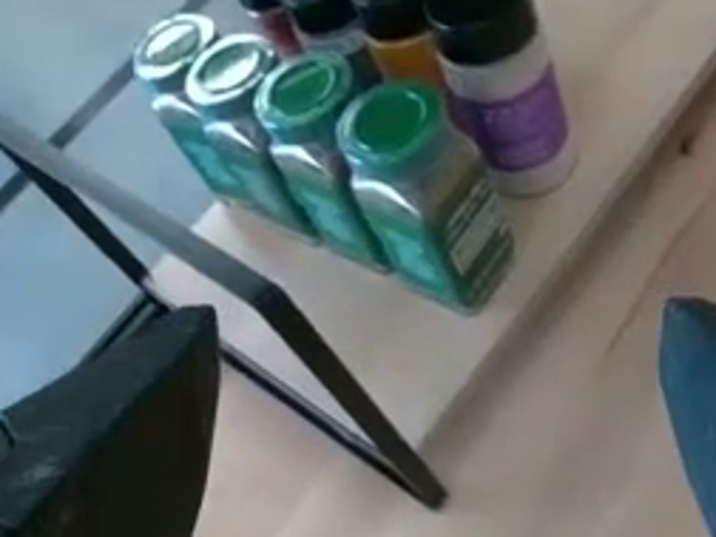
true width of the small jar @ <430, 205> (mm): 52
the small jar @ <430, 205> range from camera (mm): 362
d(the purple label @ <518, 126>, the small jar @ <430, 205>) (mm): 75
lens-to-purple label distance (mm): 411
